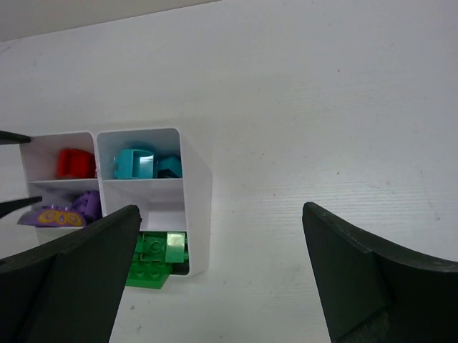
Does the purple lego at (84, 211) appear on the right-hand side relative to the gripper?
no

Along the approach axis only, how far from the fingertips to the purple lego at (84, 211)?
around 4.2 inches

